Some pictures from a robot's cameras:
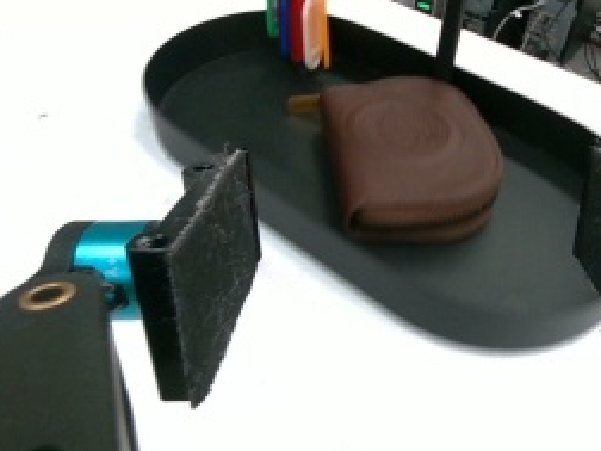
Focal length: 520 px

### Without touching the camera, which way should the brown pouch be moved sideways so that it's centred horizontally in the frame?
left

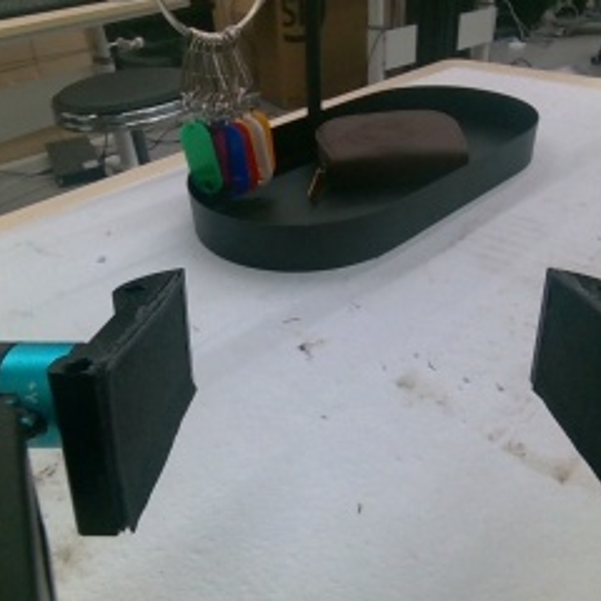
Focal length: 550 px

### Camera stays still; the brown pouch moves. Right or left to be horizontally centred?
left

